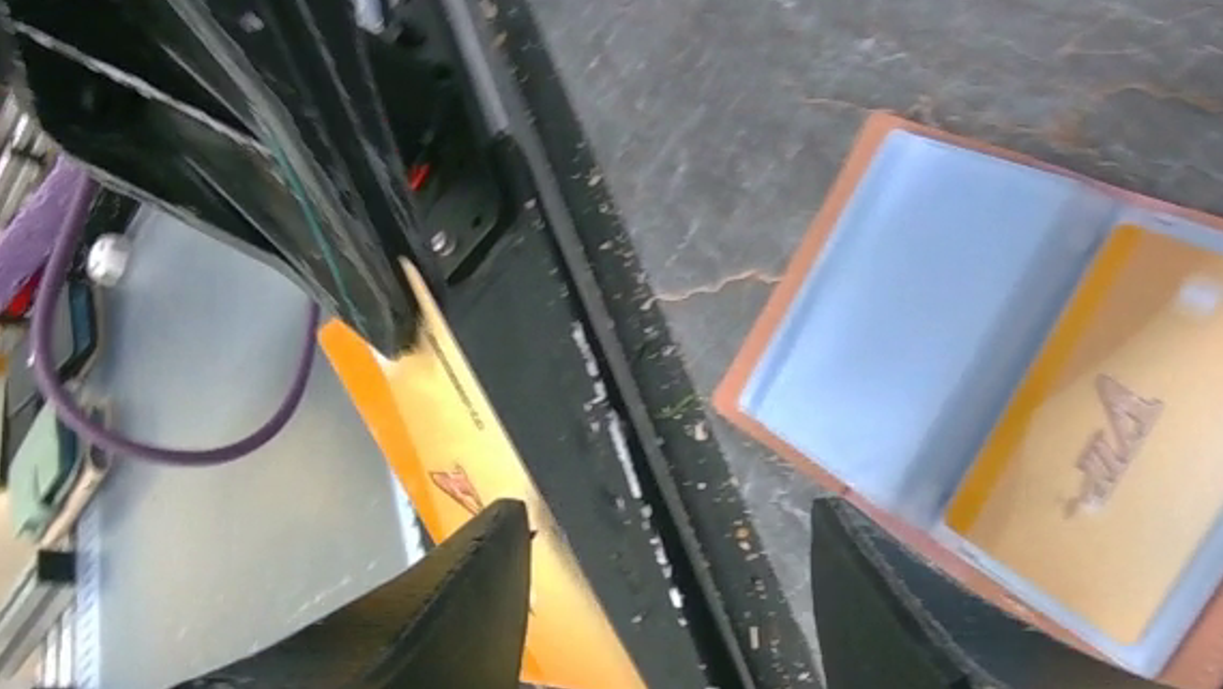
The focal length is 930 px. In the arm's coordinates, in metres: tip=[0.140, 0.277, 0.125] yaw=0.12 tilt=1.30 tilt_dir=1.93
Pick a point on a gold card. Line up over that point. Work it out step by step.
Gold card: at (1125, 428)
Spot straight below the gripper: (974, 589)
Gap right in the image ≈ 0.043 m
Gap up in the image ≈ 0.032 m
Image right, in the arm's axes = (cos(yaw), sin(yaw)) = (cos(0.12), sin(0.12)) = (0.993, 0.120)
Image up, in the arm's axes = (-sin(yaw), cos(yaw)) = (-0.120, 0.993)
Move = gap right * image right + gap up * image up = 0.043 * (0.993, 0.120) + 0.032 * (-0.120, 0.993) = (0.039, 0.037) m
Goal = tip + move = (0.140, 0.277) + (0.039, 0.037) = (0.179, 0.314) m
Length of the move = sqrt(0.039^2 + 0.037^2) = 0.054 m
Lined up already (within 0.02 m)? 0.054 >= 0.02, so no
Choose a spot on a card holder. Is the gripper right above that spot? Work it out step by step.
Card holder: at (910, 299)
Spot straight below the gripper: (974, 589)
Gap right in the image ≈ -0.005 m
Gap up in the image ≈ 0.077 m
Image right, in the arm's axes = (cos(yaw), sin(yaw)) = (cos(0.12), sin(0.12)) = (0.993, 0.120)
Image up, in the arm's axes = (-sin(yaw), cos(yaw)) = (-0.120, 0.993)
Move = gap right * image right + gap up * image up = -0.005 * (0.993, 0.120) + 0.077 * (-0.120, 0.993) = (-0.014, 0.076) m
Goal = tip + move = (0.140, 0.277) + (-0.014, 0.076) = (0.126, 0.353) m
Length of the move = sqrt((-0.014)^2 + 0.076^2) = 0.077 m
Lined up (within 0.02 m)? 0.077 >= 0.02, so no
